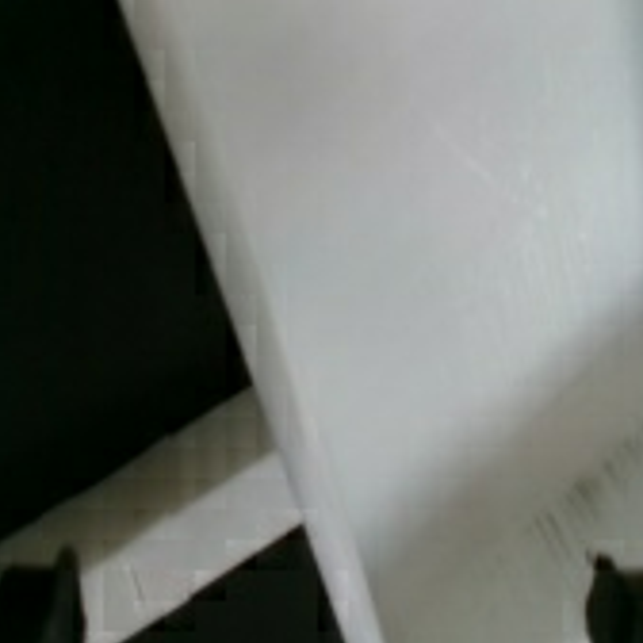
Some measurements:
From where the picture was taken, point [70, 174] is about 198 millimetres away.
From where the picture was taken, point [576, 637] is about 132 millimetres away.
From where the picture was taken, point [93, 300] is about 211 millimetres away.
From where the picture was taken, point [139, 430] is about 227 millimetres away.
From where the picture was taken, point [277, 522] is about 214 millimetres away.
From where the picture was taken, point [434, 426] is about 137 millimetres away.
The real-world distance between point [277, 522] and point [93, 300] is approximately 79 millimetres.
